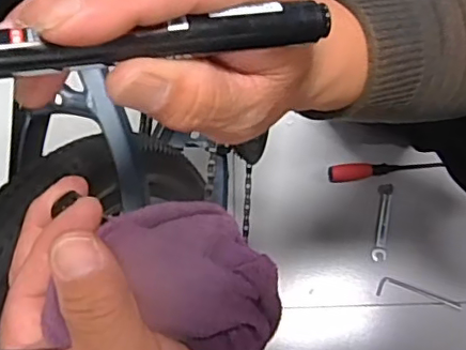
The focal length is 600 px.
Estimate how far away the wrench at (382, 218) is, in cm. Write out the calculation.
Edge pixels: (386, 183), (377, 262)
Actual span across the line of sight ≈ 12.3 cm
Apparent span = √((386 − 377)² + (262 − 183)²) = 80 px
Distance from the camera = focal length × actual span / apparent span = 600 × 12.3 / 80 = 92.2 cm
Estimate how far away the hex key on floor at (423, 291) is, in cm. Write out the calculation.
Edge pixels: (376, 289), (460, 304)
Actual span across the line of sight ≈ 12.7 cm
Apparent span = √((460 − 376)² + (304 − 289)²) = 85 px
Distance from the camera = focal length × actual span / apparent span = 600 × 12.7 / 85 = 89.6 cm
